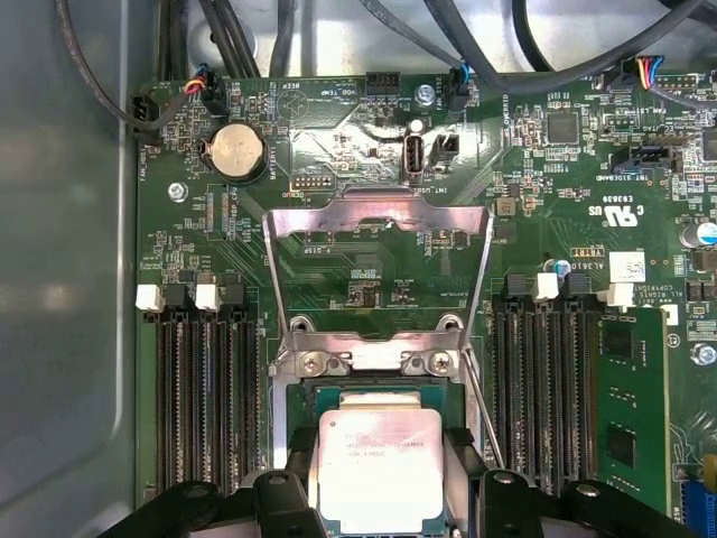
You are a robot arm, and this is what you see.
From the camera's viewpoint, is the green motherboard located at column 370, row 281 closer in than the spot at column 196, row 520? Return a boolean.
Answer:
False
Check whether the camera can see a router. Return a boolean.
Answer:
False
